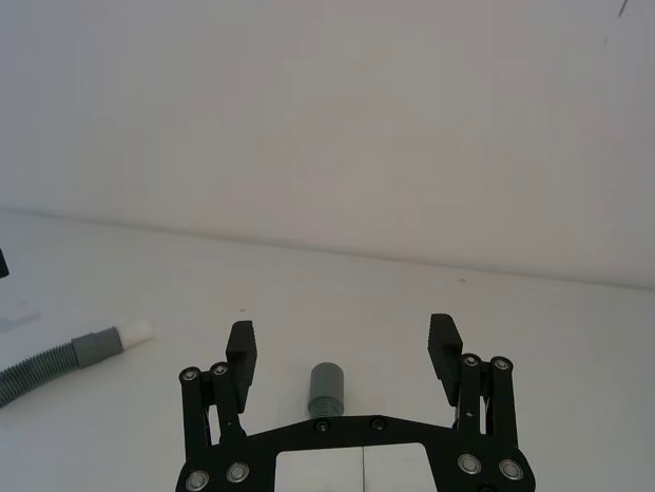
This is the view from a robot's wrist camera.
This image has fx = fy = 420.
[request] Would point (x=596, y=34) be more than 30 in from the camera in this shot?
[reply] no
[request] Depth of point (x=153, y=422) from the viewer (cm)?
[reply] 33.3 cm
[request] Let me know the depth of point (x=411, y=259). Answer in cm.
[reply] 59.0 cm
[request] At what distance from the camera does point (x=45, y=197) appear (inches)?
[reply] 25.2 in
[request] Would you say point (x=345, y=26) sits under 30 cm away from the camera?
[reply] no
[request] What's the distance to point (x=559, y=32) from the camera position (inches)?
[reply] 16.9 in
